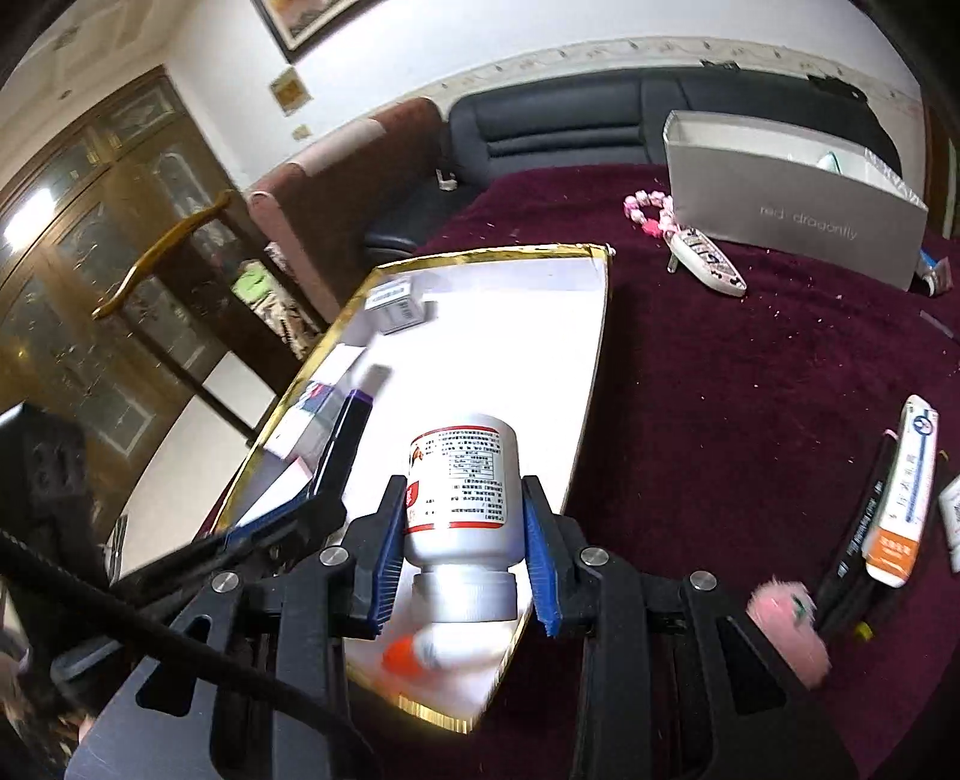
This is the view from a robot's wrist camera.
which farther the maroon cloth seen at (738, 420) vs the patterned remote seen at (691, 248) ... patterned remote
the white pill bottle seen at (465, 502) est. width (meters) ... 0.031
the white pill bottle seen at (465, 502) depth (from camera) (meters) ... 0.092
